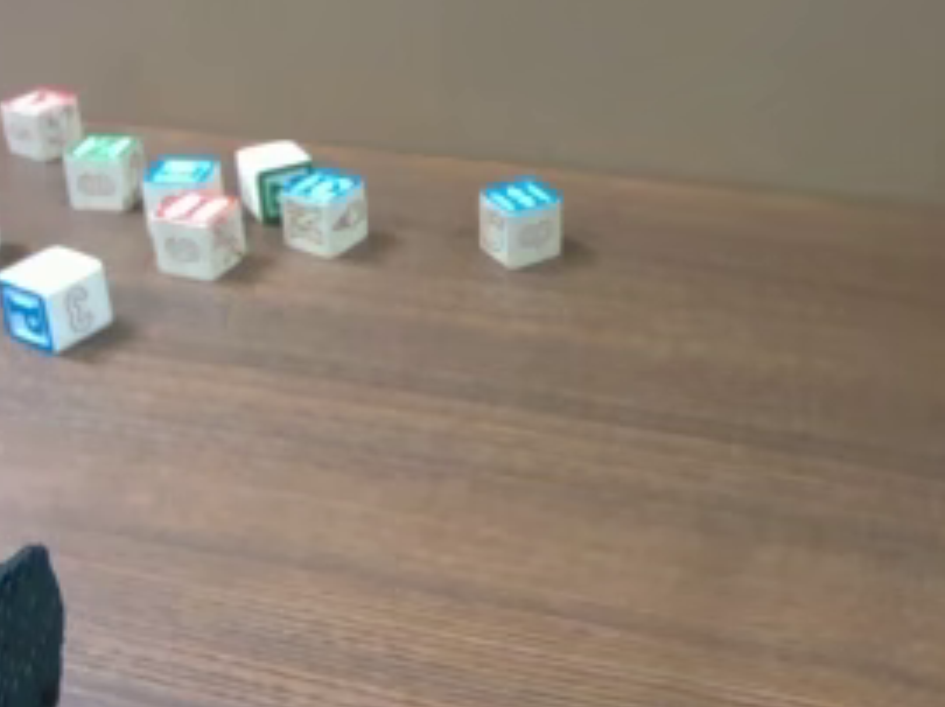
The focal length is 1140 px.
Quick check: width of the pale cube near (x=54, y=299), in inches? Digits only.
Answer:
1.7
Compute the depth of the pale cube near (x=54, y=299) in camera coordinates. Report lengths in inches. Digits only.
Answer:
18.0
